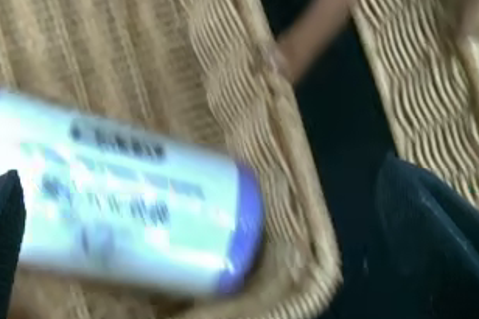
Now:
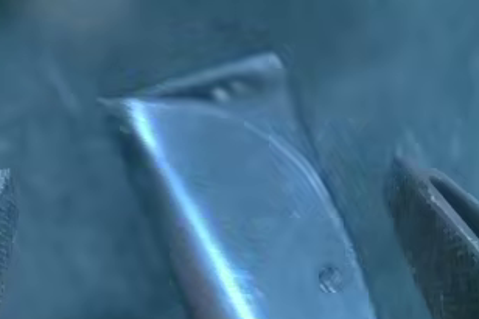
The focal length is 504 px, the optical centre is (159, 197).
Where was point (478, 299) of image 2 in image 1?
on the gripper
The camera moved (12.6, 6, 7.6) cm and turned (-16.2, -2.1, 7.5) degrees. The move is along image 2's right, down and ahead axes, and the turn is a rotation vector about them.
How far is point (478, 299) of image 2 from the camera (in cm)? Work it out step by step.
Match in image 1: it moves with the camera, so can't triangulate
Estimated depth ~ 7.9 cm
